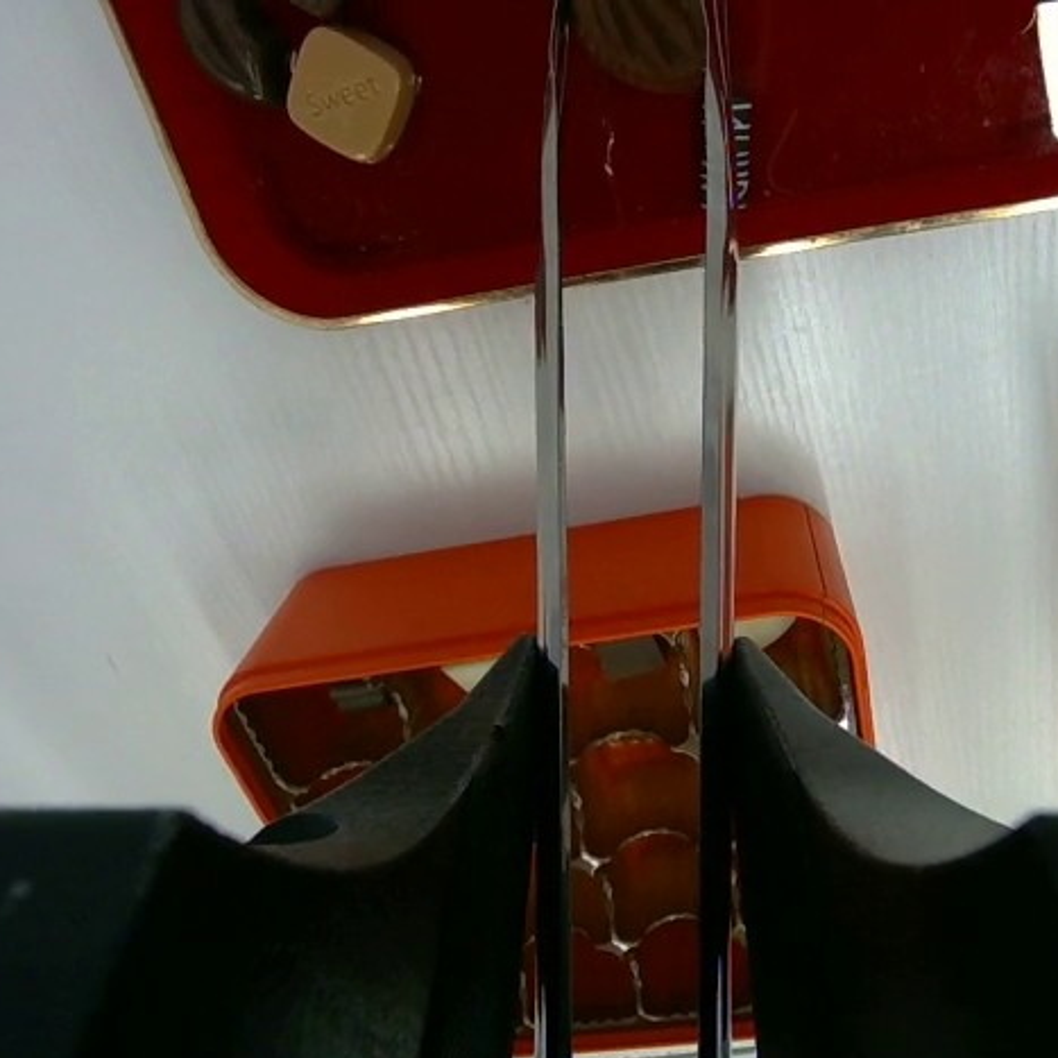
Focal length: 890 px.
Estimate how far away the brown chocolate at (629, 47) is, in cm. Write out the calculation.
Actual size ≈ 2.8 cm
Edge pixels: (583, 47), (703, 47)
Apparent size = 703 - 583 = 120 px
Depth = focal length * actual size / apparent size = 890 * 2.8 / 120 = 20.8 cm
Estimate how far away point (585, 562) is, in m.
0.258
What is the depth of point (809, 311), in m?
0.240
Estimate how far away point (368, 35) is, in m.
0.204
